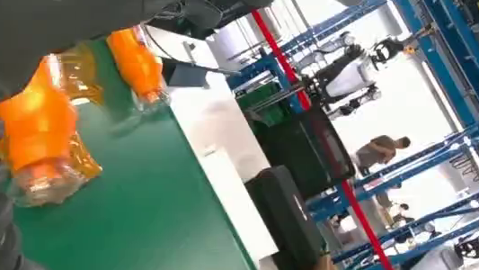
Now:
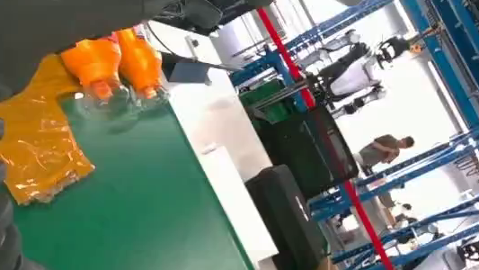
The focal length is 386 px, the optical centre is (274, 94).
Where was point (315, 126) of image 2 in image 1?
[312, 127]
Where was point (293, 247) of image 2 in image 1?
[293, 246]
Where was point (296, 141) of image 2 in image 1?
[293, 143]
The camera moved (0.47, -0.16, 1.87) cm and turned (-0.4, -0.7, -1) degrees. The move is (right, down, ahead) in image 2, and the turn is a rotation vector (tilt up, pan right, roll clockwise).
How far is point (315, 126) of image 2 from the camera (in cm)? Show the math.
Match in image 1: (312, 127)
Lens distortion: small
Without the rotation = (312, 127) rotated by (0.4, 0.7, 1) degrees = (316, 125)
Parallax in x = 316 - 315 = 1 px, too small to triangulate
Estimated depth ~ 191.2 cm
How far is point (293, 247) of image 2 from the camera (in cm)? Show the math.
Match in image 1: (293, 246)
Lens distortion: small
Without the rotation = (293, 246) rotated by (0.4, 0.7, 1) degrees = (295, 243)
Parallax in y = 243 - 247 = -4 px, too small to triangulate
Estimated depth ~ 90.2 cm
